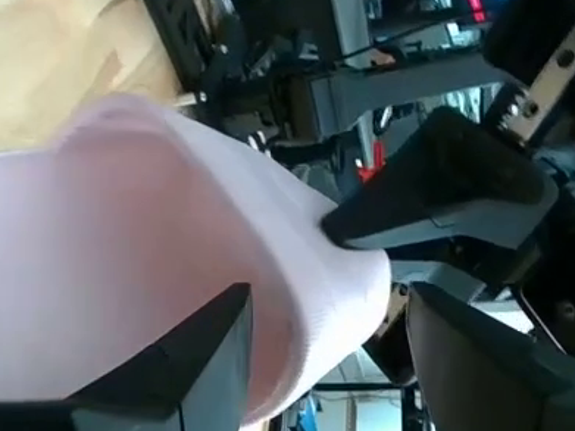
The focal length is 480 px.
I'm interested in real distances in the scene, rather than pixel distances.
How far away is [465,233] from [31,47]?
0.30 meters

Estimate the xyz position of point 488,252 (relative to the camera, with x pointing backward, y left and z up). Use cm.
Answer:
(-19.5, -8.3, -1.5)

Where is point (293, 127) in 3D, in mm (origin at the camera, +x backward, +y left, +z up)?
(-541, -7, 100)

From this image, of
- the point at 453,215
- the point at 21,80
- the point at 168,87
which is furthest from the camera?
the point at 168,87

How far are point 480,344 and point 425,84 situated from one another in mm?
470

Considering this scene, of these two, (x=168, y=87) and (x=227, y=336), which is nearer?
(x=227, y=336)

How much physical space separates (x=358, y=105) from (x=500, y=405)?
0.47 metres

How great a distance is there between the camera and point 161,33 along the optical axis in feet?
1.57

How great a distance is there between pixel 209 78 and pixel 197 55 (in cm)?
2.7

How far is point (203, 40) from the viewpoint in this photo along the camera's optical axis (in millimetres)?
527

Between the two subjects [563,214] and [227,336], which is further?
[563,214]

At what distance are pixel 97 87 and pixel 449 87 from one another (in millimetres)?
346

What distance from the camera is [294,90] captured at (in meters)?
0.52

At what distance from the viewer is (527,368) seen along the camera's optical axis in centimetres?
6.6

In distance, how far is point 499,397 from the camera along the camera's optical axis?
68 millimetres

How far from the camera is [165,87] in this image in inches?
19.02

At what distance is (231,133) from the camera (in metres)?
0.56

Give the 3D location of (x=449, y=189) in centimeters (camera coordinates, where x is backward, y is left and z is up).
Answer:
(-17.4, -5.9, 1.0)

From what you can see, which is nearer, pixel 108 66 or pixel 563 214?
pixel 563 214

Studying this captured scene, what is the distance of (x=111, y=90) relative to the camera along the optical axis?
1.292 ft

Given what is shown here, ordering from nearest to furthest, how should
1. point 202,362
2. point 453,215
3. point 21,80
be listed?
point 202,362 < point 453,215 < point 21,80

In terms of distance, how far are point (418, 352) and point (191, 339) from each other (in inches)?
1.88

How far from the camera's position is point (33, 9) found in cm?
31.7
